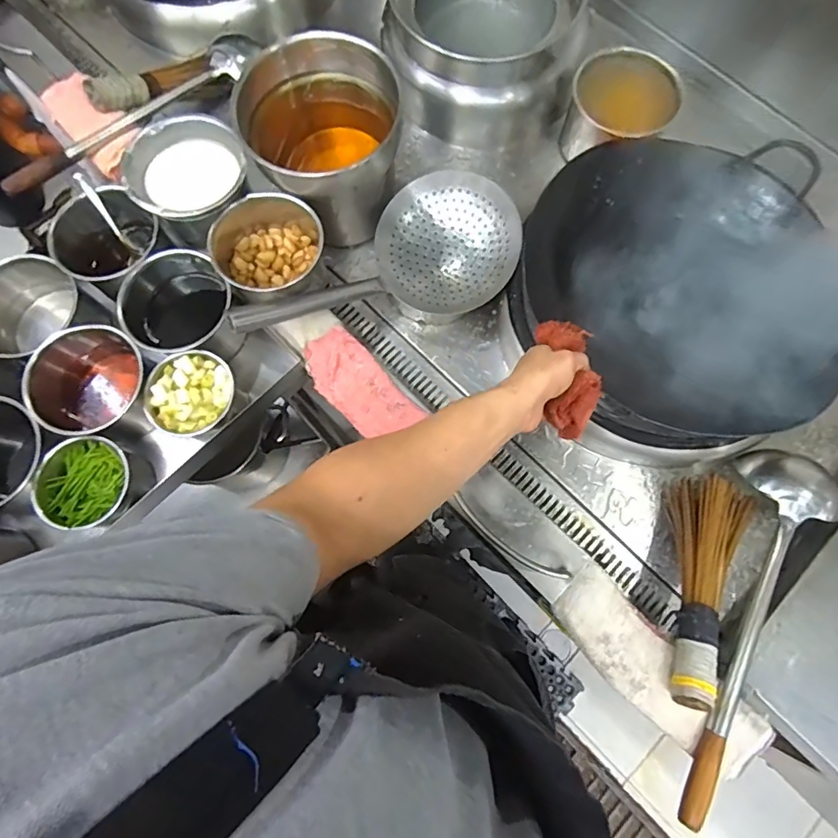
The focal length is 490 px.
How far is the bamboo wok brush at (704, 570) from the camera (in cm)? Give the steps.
Edge pixels: (708, 474), (708, 711)
Actual size across the line of sight ≈ 31.3 cm
Size in the image = 711 - 474 = 237 px
Distance = focal length * actual size / size in the image = 490 * 31.3 / 237 = 64.7 cm
